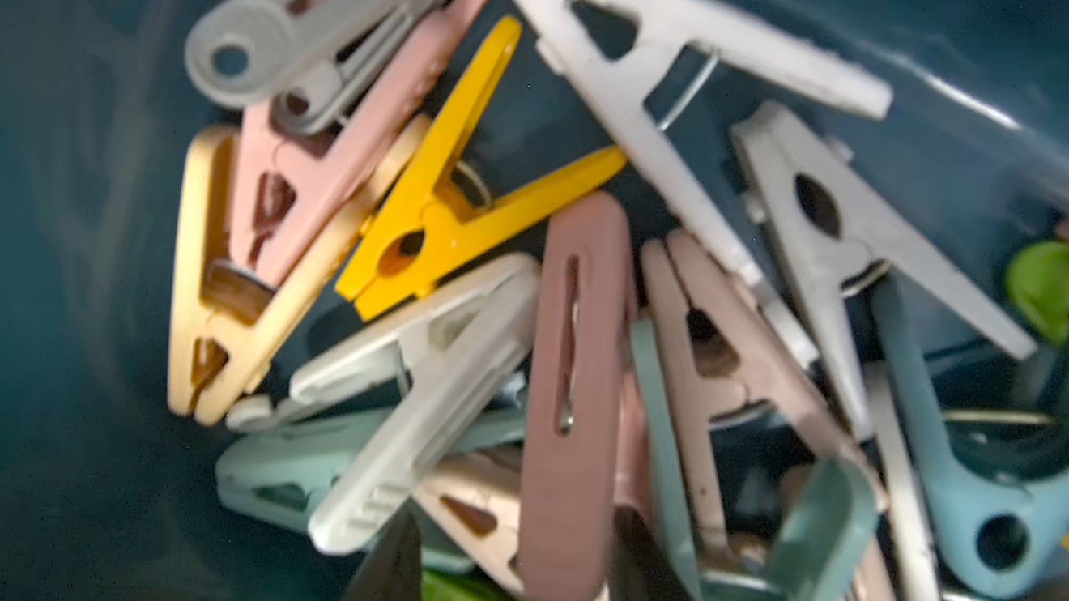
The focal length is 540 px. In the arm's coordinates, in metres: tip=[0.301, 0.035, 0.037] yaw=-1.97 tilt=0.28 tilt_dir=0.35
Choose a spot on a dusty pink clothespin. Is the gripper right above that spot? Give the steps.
Dusty pink clothespin: at (573, 411)
Spot straight below the gripper: (520, 500)
Offset right in the picture ≈ 0.010 m
Offset up in the picture ≈ 0.026 m
Picture right, in the arm's axes = (cos(yaw), sin(yaw)) = (cos(-1.97), sin(-1.97)) = (-0.389, -0.921)
Picture up, in the arm's axes = (-sin(yaw), cos(yaw)) = (0.921, -0.389)
Move = offset right × picture right + offset up × picture up = 0.010 × (-0.389, -0.921) + 0.026 × (0.921, -0.389) = (0.020, -0.019) m
New position = tip + move = (0.301, 0.035) + (0.020, -0.019) = (0.321, 0.016) m
Length of the move = √(0.020² + (-0.019)²) = 0.028 m
Lined up (within 0.02 m)? 0.028 ≥ 0.02, so no
